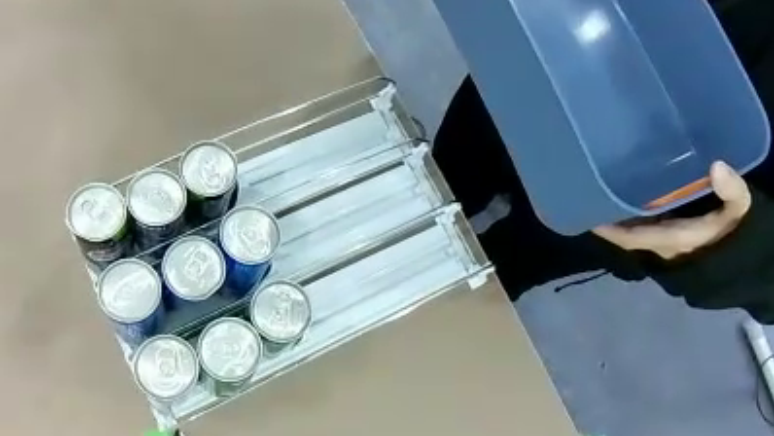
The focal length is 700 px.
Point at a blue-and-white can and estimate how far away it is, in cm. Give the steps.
Position in the image: (251, 228)
Endpoints: (222, 251), (277, 251)
Size in pixels = 277 - 222 = 55 px
Actual size: about 4.5 cm
Distance = focal length * actual size / size in pixels = 700 * 4.5 / 55 = 57.3 cm
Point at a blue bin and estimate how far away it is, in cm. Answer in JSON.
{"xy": [609, 76], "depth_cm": 56.0}
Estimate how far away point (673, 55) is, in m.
0.530
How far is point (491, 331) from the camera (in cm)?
75.6
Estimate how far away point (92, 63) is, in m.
0.724
